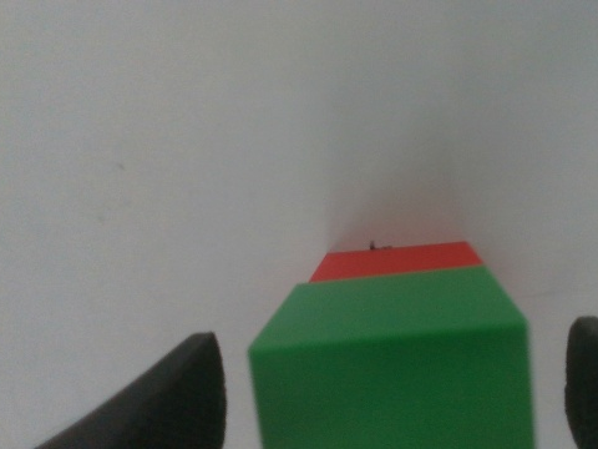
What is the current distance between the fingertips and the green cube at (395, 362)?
Around 2.1 cm
